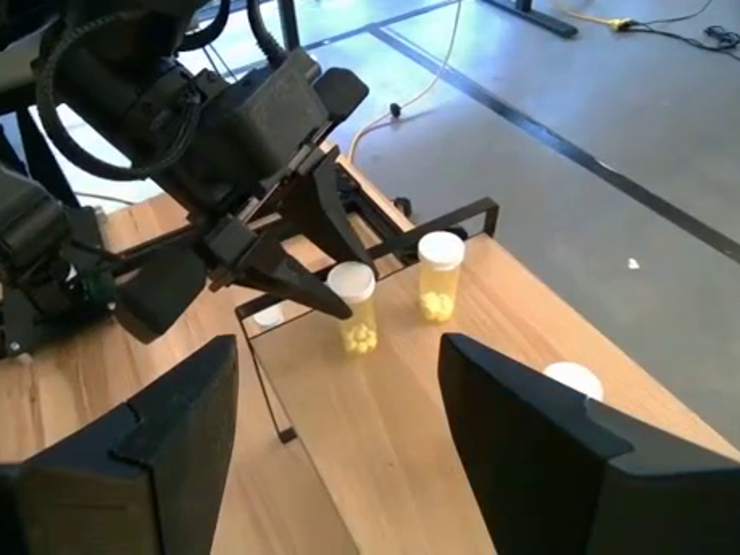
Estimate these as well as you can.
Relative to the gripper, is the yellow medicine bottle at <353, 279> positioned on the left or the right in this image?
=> right
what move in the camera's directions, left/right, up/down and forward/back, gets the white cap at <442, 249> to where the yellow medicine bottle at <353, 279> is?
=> left by 5.3 centimeters, then down by 1.8 centimeters, then back by 0.4 centimeters
